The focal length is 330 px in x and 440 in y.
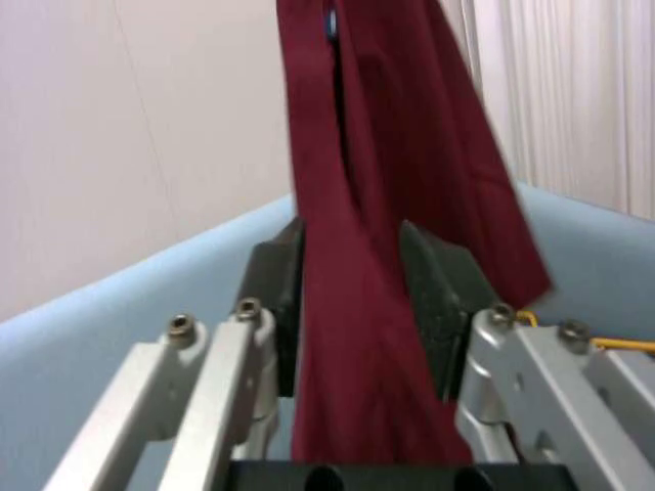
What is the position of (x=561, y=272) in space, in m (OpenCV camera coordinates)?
(0.423, 0.033, 0.586)

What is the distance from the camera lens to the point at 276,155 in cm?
82.8

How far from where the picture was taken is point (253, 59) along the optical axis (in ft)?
2.578

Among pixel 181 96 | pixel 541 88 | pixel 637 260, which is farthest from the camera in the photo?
pixel 541 88

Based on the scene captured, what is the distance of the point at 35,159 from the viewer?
0.583 m

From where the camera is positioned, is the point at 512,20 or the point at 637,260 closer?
the point at 637,260

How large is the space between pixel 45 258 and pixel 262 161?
1.472 ft

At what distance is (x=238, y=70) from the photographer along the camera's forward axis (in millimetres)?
769

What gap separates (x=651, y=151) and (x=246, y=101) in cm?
103.3

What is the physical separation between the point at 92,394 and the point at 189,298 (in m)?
0.183

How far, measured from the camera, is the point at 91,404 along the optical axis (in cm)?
52.8

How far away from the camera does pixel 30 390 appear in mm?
491

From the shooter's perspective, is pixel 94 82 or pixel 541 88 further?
pixel 541 88

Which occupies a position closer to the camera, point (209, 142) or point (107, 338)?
point (107, 338)

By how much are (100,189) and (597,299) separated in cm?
91.0

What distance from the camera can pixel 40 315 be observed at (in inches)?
20.57

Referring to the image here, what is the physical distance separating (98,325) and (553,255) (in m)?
0.786

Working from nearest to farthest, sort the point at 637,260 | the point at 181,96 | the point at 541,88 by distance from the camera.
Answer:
the point at 637,260 → the point at 181,96 → the point at 541,88

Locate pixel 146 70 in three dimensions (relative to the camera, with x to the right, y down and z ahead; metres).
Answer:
(-0.363, -0.273, 0.672)

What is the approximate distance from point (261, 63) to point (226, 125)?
146mm

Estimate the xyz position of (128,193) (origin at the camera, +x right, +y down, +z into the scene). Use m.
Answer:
(-0.394, -0.082, 0.662)

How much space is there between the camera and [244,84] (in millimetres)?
778

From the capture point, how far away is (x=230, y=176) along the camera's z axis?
2.528 ft
